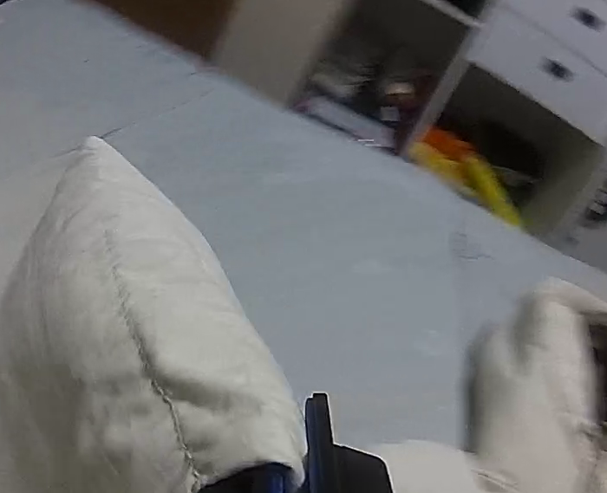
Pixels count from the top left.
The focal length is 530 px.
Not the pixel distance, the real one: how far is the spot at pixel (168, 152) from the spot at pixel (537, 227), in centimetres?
141.3 cm

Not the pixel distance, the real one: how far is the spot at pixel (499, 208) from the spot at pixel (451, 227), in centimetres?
86.8 cm

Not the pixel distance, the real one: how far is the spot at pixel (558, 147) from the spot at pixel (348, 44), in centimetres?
84.1 cm

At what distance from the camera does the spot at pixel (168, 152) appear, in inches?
26.5 in

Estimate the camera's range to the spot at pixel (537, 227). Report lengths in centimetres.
170.2 cm

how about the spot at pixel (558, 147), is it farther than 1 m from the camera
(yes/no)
Yes

